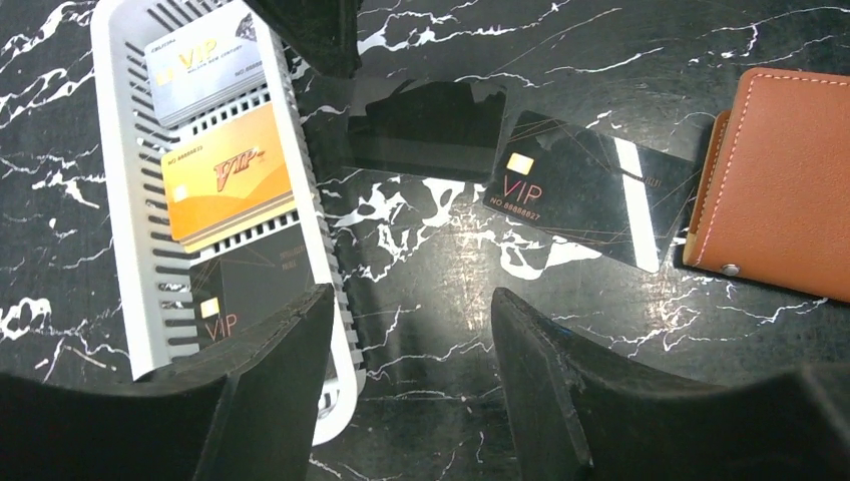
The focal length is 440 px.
Q1. If a person looks straight into the lens, is the dark card near (588, 185) on their right side relative to the yellow-orange card near (226, 174)?
A1. no

Q2. Would the left-right distance between the yellow-orange card near (226, 174) and the dark card near (588, 185) start shrinking if the yellow-orange card near (226, 174) rolled toward the left of the picture?
A2. no

